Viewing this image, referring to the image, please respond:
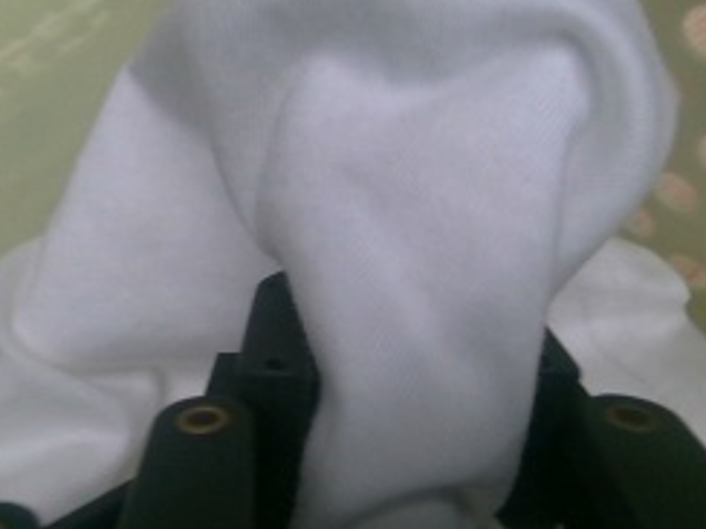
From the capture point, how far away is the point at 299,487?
79mm

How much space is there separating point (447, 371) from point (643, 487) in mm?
25

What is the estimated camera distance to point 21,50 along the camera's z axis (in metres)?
0.167

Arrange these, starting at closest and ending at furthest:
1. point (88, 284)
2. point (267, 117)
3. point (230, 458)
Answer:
point (230, 458), point (267, 117), point (88, 284)

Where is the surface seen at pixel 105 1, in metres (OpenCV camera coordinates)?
(-0.068, -0.072, 0.171)

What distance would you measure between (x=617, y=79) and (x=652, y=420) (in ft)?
0.134

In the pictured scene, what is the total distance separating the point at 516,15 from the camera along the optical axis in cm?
7.6

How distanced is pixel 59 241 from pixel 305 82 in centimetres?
6.5

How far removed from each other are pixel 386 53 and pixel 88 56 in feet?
0.389

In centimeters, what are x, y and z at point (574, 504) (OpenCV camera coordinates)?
(2.5, 2.7, 7.2)

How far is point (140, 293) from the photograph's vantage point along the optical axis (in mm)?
120

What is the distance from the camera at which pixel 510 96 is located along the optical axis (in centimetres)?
7.8

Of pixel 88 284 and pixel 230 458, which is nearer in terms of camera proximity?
pixel 230 458

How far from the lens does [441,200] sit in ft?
0.259

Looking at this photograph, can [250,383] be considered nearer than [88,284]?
Yes

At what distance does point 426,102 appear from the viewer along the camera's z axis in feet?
0.266

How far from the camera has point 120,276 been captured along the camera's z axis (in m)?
0.119

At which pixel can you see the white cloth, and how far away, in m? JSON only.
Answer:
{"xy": [412, 296], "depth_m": 0.079}
